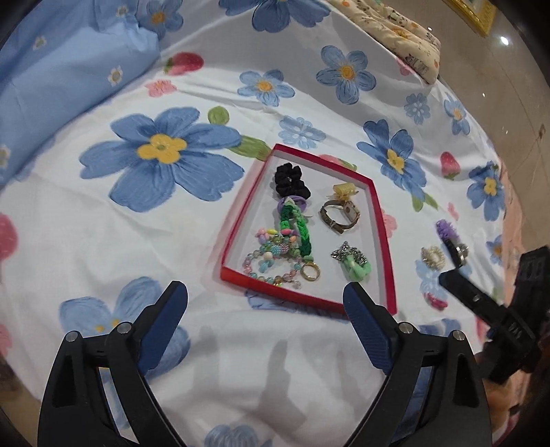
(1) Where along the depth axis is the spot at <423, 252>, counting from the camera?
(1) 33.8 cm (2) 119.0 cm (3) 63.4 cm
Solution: (1)
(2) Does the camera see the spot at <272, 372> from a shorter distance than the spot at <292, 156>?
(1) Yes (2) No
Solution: (1)
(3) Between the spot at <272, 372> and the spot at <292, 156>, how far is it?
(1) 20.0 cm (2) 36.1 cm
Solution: (2)
